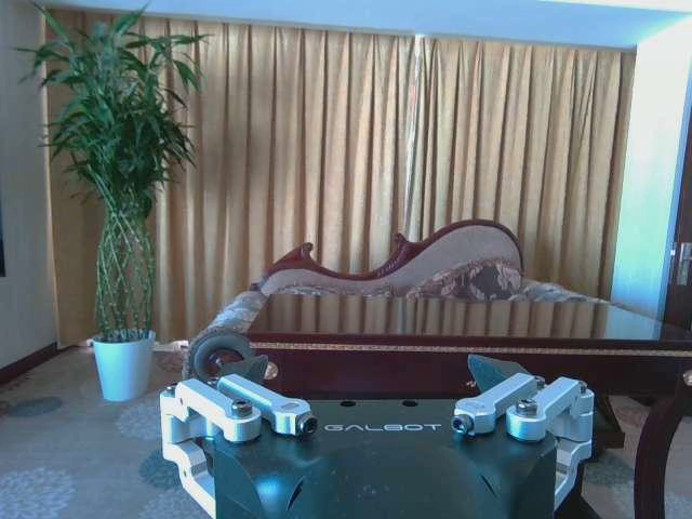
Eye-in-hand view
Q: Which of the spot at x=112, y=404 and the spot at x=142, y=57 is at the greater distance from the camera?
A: the spot at x=142, y=57
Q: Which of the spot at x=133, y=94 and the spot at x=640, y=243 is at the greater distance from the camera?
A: the spot at x=640, y=243
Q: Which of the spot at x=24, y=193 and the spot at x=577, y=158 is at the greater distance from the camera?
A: the spot at x=577, y=158
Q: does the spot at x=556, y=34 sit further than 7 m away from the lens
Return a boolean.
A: false
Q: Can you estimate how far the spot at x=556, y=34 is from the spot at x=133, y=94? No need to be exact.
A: 2.5 m
